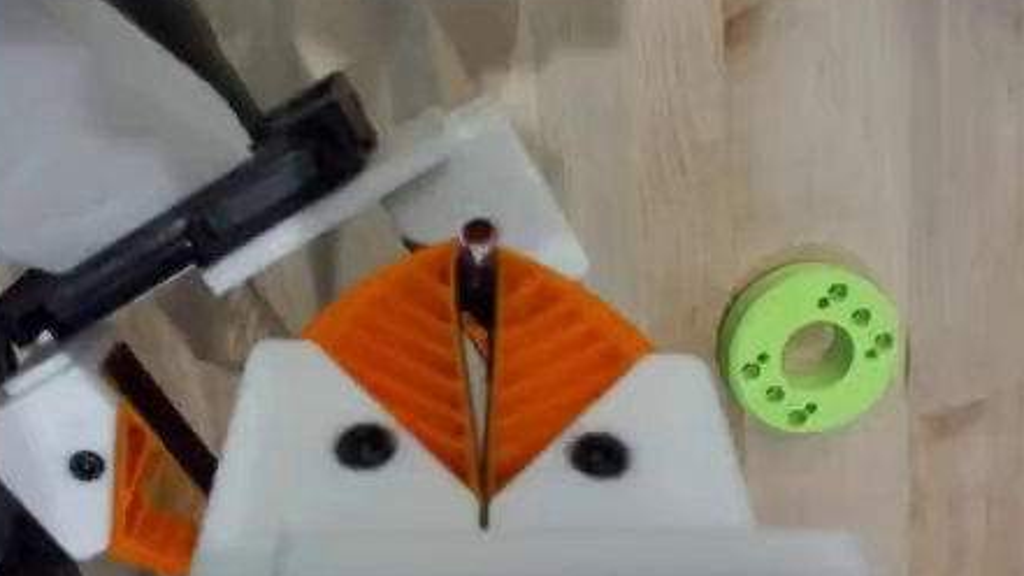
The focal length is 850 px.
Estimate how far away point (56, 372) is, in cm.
23.3
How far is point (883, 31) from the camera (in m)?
0.41
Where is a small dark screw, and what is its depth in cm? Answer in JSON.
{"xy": [365, 447], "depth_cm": 12.5}
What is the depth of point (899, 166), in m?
0.42
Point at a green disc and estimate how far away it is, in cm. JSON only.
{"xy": [813, 307], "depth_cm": 41.5}
